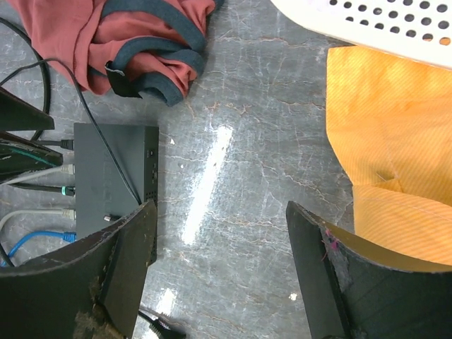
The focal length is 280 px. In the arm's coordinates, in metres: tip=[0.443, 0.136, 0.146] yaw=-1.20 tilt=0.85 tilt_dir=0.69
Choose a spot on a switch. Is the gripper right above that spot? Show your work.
Switch: pixel (113, 176)
Spot straight below the gripper: (266, 182)
Gap right in the image ~ -0.167 m
Gap up in the image ~ 0.003 m
Image right, in the arm's axes = (cos(yaw), sin(yaw)) = (cos(-1.20), sin(-1.20)) = (0.362, -0.932)
Image up, in the arm's axes = (-sin(yaw), cos(yaw)) = (0.932, 0.362)
Move = gap right * image right + gap up * image up = -0.167 * (0.362, -0.932) + 0.003 * (0.932, 0.362) = (-0.058, 0.157) m
Goal = tip + move = (0.443, 0.136) + (-0.058, 0.157) = (0.385, 0.293) m
Length of the move = sqrt((-0.058)**2 + 0.157**2) = 0.167 m
Lined up (within 0.02 m)? 0.167 >= 0.02, so no
